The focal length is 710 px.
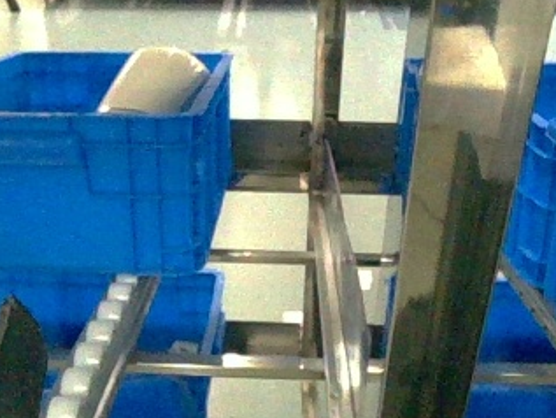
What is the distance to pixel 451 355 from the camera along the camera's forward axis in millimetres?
297

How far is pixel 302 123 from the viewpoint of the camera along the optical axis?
1.056 m

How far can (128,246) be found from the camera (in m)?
0.689

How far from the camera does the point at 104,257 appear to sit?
0.693 meters

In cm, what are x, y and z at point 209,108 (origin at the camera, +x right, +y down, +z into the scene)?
(-7.1, -10.6, 73.6)

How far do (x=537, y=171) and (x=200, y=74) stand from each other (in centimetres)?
46.2

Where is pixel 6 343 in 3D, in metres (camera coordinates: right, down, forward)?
(-0.035, 0.017, 0.092)

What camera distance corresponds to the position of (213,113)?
0.759 meters

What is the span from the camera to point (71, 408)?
524 millimetres

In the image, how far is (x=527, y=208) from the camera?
0.671 meters

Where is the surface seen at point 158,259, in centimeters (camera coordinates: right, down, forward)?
(-11.6, 4.8, 69.3)

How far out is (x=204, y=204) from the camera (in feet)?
2.359

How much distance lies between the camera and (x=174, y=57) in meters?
0.937

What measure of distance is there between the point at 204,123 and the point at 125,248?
0.143 meters

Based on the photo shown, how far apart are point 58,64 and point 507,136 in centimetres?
90.1

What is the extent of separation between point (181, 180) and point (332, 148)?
0.447m
